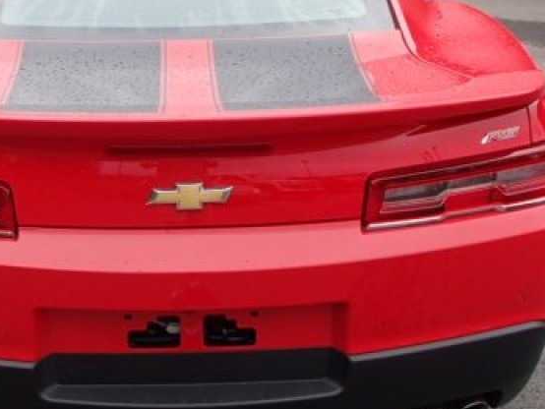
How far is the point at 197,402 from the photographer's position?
2029 millimetres

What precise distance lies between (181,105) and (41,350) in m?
0.65

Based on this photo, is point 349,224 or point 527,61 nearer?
point 349,224

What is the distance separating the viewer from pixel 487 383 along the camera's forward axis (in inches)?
86.7

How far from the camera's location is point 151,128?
1.86 m

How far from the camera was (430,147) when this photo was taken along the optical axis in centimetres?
201

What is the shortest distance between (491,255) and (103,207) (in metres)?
0.89

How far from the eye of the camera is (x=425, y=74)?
2202 mm

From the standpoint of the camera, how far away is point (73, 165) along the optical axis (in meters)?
1.90

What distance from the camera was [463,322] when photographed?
6.90ft

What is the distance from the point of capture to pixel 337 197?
198 centimetres

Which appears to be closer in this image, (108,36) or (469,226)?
(469,226)

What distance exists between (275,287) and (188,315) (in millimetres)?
209

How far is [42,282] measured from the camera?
1887 mm

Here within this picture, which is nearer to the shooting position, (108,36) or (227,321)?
(227,321)

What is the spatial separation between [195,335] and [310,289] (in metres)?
0.29

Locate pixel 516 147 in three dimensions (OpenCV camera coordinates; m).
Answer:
(0.57, -0.13, 2.11)

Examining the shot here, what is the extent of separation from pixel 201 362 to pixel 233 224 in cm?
34

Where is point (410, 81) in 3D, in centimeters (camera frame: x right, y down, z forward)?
(33, -30, 214)

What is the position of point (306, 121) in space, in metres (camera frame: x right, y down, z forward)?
(0.07, -0.18, 1.90)

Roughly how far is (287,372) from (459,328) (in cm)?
42
